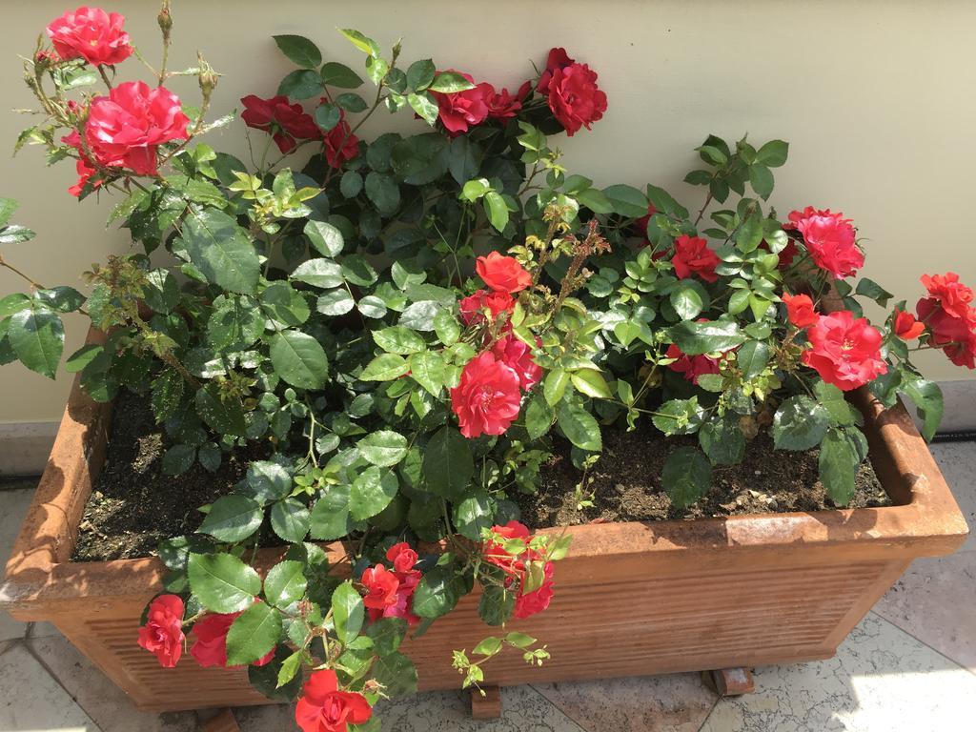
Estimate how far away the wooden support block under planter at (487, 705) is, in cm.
142.9
